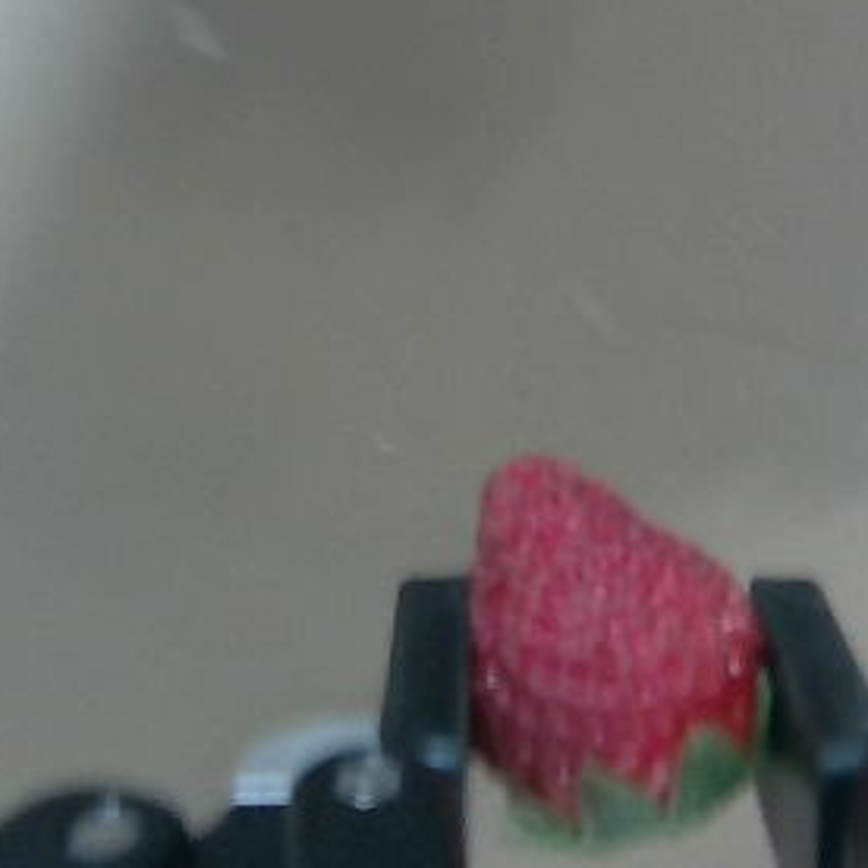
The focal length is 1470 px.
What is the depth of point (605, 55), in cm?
18.5
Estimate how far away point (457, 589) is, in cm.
15.2
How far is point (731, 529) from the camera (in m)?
0.209
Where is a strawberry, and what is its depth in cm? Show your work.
Location: (608, 636)
Opposite edges: (621, 498), (621, 841)
Size in pixels = 841 - 498 = 343 px
Real size: about 3.3 cm
Depth = focal length * real size / size in pixels = 1470 * 3.3 / 343 = 14.1 cm
